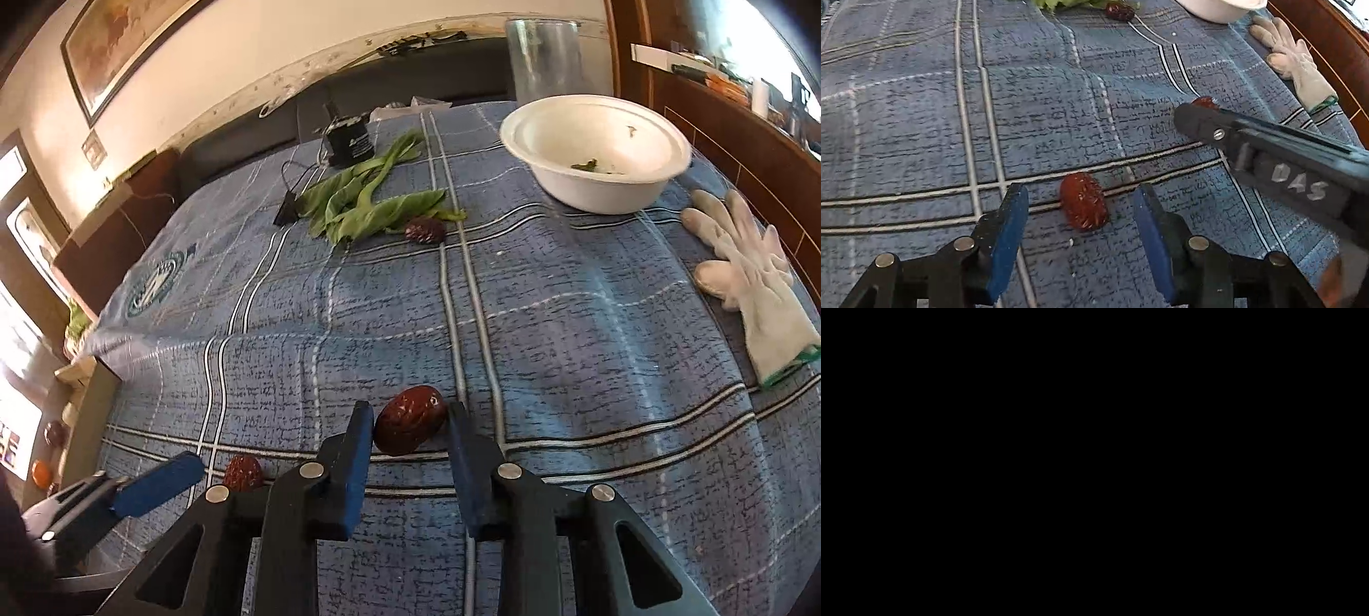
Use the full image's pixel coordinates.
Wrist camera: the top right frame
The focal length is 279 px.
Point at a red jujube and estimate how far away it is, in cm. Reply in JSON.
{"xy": [1083, 207], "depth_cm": 12.2}
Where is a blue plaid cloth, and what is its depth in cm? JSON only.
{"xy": [902, 107], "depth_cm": 13.5}
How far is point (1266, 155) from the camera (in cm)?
7.6
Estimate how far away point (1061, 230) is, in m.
0.126
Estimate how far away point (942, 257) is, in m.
0.066
